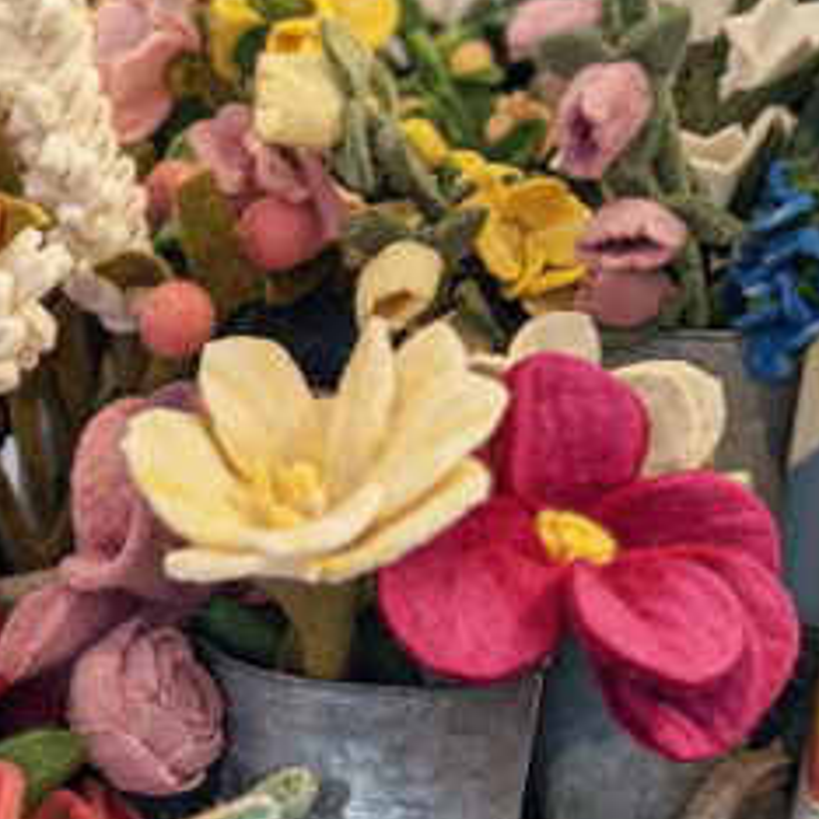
Input: Report the depth value at the yellow felt flower at <316, 460>.
a. 126.3 cm b. 451.4 cm c. 238.8 cm d. 66.8 cm
Output: d
Input: What length does the yellow felt flower at <316, 460> have?
a. 10.4 cm b. 15.5 cm
Output: a
Input: The magenta felt flower at <603, 572> — depth?
a. 64.1 cm b. 126.6 cm
Output: a
Input: Please give distance of the yellow felt flower at <316, 460> from the magenta felt flower at <603, 572>.
a. 8.9 cm b. 6.1 cm
Output: a
